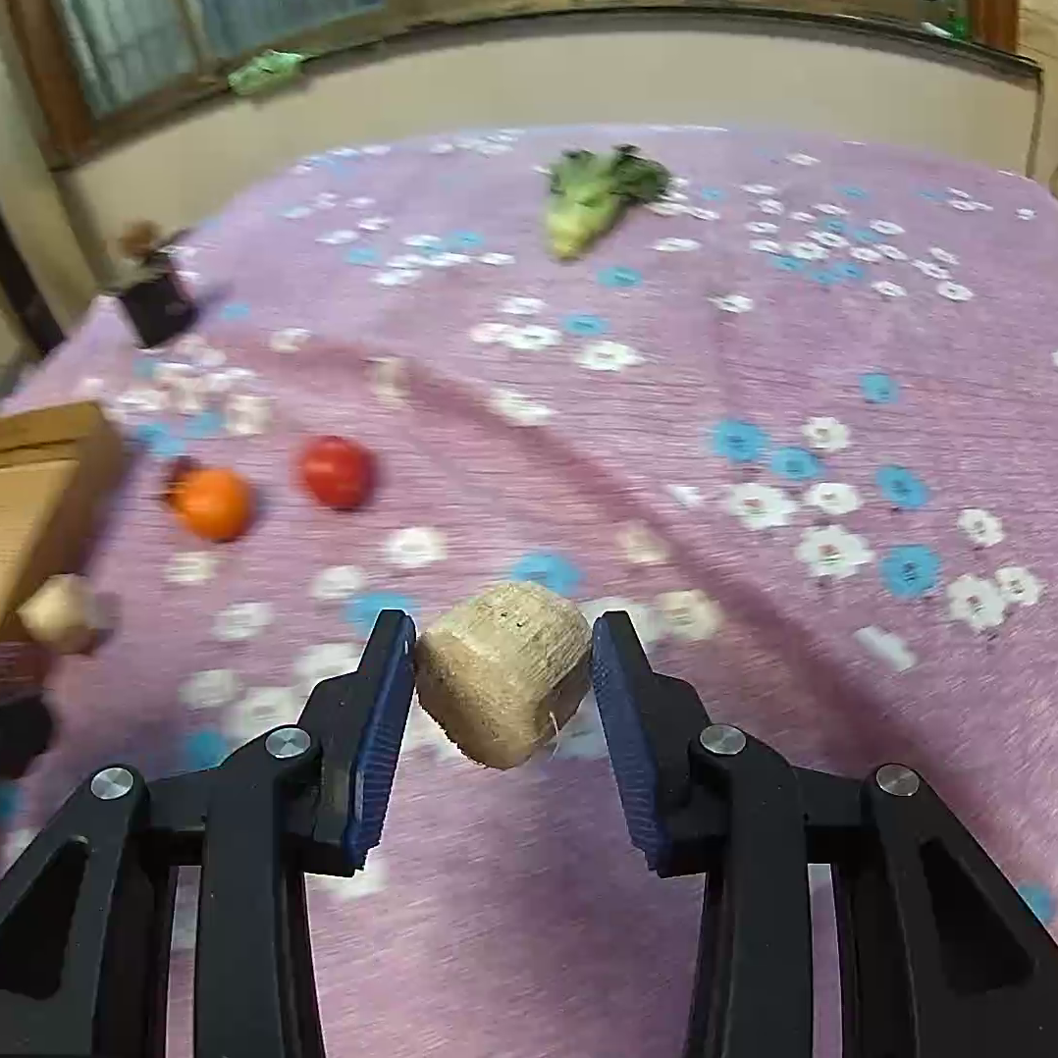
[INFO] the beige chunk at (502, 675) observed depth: 0.11 m
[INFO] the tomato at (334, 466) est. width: 0.03 m
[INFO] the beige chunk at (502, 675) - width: 0.04 m
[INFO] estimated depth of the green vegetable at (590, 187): 0.39 m
